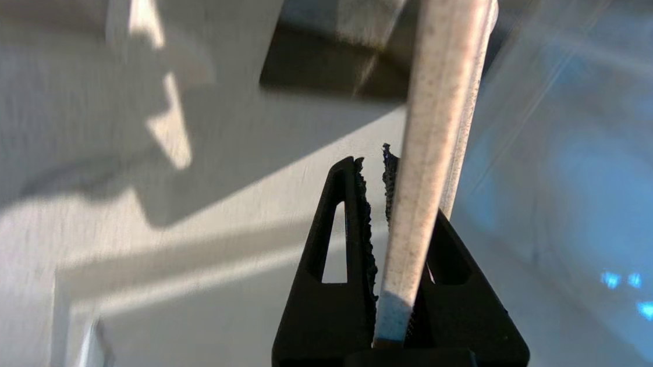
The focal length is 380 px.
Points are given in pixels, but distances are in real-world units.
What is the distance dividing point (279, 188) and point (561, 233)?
0.55 metres

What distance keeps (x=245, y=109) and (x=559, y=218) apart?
2.009 ft

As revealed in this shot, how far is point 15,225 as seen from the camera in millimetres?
266

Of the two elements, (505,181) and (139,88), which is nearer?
(139,88)

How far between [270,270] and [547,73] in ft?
1.93

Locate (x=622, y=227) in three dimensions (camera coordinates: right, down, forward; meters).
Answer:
(0.493, 0.074, 0.602)

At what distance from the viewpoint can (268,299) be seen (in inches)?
14.55

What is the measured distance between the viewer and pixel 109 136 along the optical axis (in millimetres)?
265

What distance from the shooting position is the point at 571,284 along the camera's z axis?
0.66 meters

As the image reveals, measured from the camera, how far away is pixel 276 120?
35.2 centimetres

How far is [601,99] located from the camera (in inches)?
23.65

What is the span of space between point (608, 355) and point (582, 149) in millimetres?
330

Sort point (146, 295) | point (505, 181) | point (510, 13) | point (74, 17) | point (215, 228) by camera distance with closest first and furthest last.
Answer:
point (74, 17) < point (146, 295) < point (215, 228) < point (510, 13) < point (505, 181)

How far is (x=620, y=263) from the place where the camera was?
60.9 centimetres

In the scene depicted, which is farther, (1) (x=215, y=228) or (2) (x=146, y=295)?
(1) (x=215, y=228)

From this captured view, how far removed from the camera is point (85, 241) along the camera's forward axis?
309 millimetres

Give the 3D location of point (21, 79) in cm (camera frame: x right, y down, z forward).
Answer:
(-17.1, -5.8, 21.4)

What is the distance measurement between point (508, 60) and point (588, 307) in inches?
17.87

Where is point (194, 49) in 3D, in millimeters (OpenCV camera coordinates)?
(-92, -94, 263)

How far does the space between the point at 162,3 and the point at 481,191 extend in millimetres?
677

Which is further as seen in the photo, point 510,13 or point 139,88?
point 510,13

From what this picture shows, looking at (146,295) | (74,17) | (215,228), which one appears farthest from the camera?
(215,228)

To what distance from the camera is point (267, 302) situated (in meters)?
0.37
